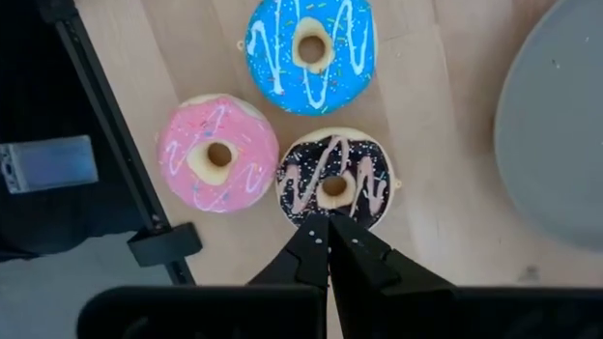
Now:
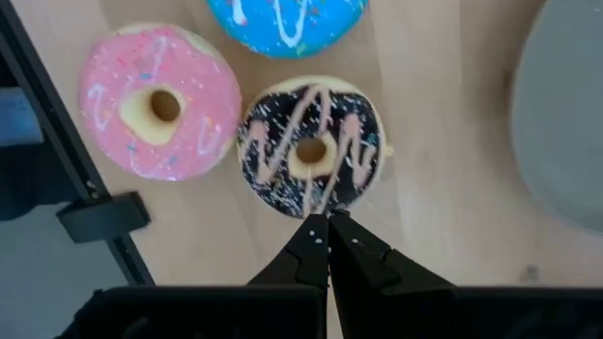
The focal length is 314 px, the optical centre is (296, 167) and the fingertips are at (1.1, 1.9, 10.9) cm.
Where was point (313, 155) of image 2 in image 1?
[336, 189]
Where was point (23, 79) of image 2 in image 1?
[111, 135]
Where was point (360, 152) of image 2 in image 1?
[374, 186]
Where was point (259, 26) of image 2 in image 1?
[293, 95]
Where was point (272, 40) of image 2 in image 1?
[303, 104]
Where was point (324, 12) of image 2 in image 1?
[341, 83]
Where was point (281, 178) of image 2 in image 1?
[311, 208]
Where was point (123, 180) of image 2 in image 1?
[181, 214]
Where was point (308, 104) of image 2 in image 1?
[331, 150]
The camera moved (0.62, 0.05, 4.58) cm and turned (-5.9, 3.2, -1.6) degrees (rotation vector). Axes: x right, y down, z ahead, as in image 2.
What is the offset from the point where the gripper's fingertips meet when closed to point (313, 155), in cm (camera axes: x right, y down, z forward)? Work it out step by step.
In image 1: (336, 189)
Lens distortion: small
With the camera's turn undone = (336, 189) rotated by (5.9, -3.2, 1.6) degrees = (318, 157)
Disparity in x = 318 - 313 = 5 px, too small to triangulate
Depth: about 17.6 cm
Right of the camera = (x - centre x) * depth / focal length = (313 - 296) * 17.6 / 314 = 1.0 cm
Down from the camera = (y - centre y) * depth / focal length = (155 - 167) * 17.6 / 314 = -0.7 cm
From the fingertips = (right, down, depth) - fingertips = (1.0, -0.7, 17.6) - (1.1, 1.9, 10.9) = (-0.1, -2.6, 6.7) cm
Between the fingers? no
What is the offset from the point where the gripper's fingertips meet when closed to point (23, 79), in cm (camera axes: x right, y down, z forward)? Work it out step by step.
In image 1: (111, 135)
Lens distortion: small
With the camera's turn undone = (111, 135) rotated by (5.9, -3.2, 1.6) degrees = (85, 94)
Disparity in x = 85 - 23 = 62 px
Pixels from centre = 85 - 296 = -211 px
Depth = (focal length * move right - pixels from centre * move ahead) / disparity = (314 * 0.62 - (-211) * 4.58) / 62 = (194.68 - (-966.38)) / 62 = 1161.06 / 62 = 18.7 cm
Right of the camera: about -16.5 cm
Down from the camera: about -5.3 cm
From the fingertips = (right, down, depth) - fingertips = (-16.5, -5.3, 18.7) - (1.1, 1.9, 10.9) = (-17.6, -7.2, 7.8) cm
Between the fingers? no
